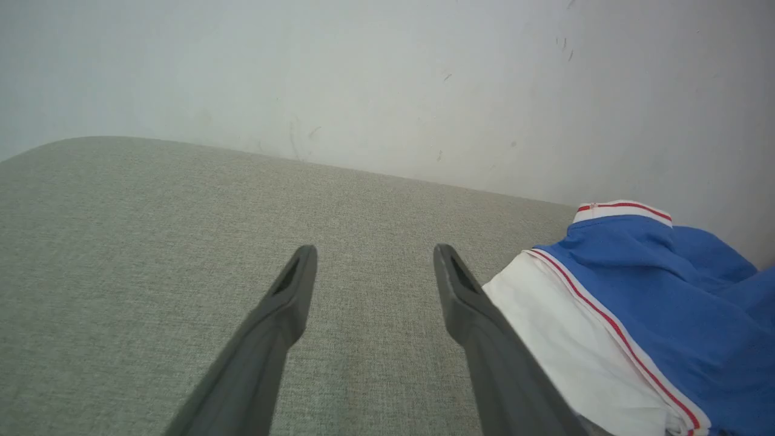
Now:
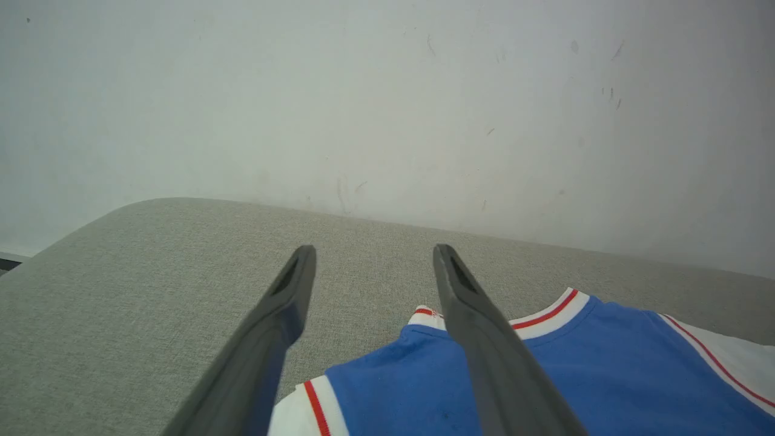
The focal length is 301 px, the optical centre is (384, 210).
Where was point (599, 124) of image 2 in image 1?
[551, 74]
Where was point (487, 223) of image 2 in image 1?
[441, 172]
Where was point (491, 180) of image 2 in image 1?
[446, 128]
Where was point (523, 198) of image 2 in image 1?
[476, 148]
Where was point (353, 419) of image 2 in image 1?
hidden
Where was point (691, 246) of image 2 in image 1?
[623, 198]
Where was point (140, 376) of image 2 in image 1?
[64, 300]
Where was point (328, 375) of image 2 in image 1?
hidden
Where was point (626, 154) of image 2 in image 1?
[574, 106]
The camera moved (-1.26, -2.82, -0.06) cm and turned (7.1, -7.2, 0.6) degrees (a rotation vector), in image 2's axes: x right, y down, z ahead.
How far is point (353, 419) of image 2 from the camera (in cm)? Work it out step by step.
Match in image 1: hidden, so can't triangulate
Depth ≈ 16.7 cm
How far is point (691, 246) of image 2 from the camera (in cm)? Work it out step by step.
Match in image 1: (623, 198)
Lens distortion: too large to triangulate
Depth ≈ 54.8 cm
